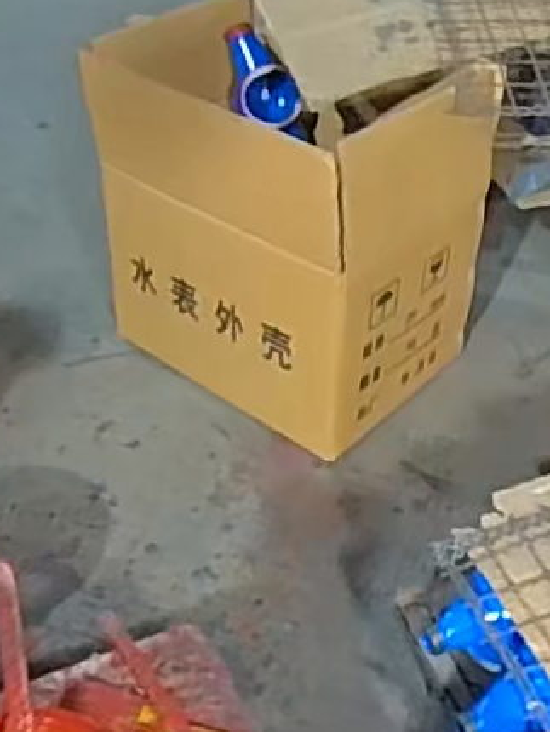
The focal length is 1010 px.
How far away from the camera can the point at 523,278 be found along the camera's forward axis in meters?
1.76

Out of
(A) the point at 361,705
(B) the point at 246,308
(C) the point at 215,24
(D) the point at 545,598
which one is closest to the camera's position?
(D) the point at 545,598

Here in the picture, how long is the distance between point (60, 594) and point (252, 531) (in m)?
0.24

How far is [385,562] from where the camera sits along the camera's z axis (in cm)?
124.4

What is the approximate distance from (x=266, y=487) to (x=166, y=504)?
0.433 feet

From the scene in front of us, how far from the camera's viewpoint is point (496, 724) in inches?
33.42

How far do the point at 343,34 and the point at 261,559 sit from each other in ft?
2.40

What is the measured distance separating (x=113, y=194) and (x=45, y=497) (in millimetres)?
438

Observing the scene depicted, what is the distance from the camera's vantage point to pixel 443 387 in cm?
150.4

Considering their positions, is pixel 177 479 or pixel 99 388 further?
pixel 99 388

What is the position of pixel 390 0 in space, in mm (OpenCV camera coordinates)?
(167, -535, 1429)

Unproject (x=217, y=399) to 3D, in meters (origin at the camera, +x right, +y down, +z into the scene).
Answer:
(-0.084, 0.047, 1.540)

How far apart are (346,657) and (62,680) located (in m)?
0.35

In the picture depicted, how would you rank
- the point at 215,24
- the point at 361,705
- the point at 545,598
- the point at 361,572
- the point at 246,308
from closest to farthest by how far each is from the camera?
the point at 545,598 < the point at 361,705 < the point at 361,572 < the point at 246,308 < the point at 215,24

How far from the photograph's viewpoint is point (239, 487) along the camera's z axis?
4.563 ft

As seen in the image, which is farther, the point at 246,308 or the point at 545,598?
the point at 246,308

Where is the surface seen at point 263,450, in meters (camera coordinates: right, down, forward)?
(-0.015, 0.115, 1.431)

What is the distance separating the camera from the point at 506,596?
90.2cm

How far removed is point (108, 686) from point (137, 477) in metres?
0.55

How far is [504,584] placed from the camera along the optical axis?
0.91 m

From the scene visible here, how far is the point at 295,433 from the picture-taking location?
141.0cm

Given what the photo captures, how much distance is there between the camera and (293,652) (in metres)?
1.15

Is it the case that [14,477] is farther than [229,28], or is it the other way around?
[229,28]
